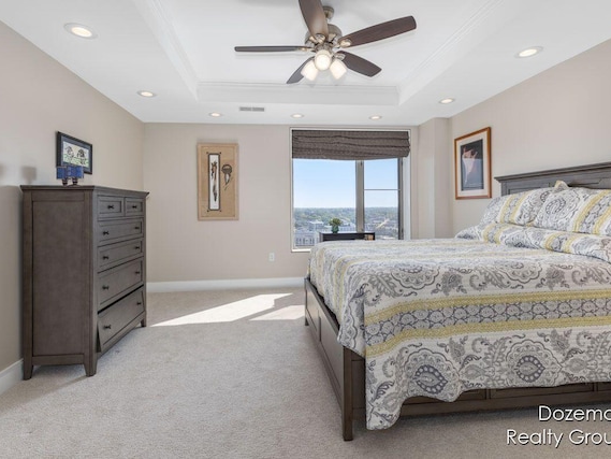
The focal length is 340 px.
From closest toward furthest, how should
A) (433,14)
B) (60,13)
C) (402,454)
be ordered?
(402,454)
(60,13)
(433,14)

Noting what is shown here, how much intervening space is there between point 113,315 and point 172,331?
66 cm

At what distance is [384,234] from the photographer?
538 cm

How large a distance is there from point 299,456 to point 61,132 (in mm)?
2914

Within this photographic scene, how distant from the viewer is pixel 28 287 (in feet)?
7.29

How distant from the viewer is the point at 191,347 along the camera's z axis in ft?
9.03

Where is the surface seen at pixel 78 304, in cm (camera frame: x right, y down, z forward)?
(-152, 50, 227)

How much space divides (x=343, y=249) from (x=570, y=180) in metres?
1.94

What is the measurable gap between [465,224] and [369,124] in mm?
1897

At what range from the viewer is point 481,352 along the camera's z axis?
1631mm

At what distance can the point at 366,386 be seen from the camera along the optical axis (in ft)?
5.05

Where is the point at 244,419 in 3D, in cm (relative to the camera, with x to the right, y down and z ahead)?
(-32, 100, 179)

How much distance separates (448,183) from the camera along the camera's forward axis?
4679 millimetres

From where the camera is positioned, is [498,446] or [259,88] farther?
[259,88]

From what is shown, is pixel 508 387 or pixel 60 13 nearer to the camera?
pixel 508 387

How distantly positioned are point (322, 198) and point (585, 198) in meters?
3.32

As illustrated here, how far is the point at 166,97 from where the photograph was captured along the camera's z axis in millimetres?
3637

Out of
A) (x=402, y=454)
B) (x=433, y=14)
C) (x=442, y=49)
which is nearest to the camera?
(x=402, y=454)

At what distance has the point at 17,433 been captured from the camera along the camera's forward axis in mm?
1671

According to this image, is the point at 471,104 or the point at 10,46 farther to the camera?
the point at 471,104

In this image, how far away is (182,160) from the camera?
4.71m

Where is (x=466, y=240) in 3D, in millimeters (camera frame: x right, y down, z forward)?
(1426, 95, 3072)

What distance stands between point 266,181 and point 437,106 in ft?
7.85
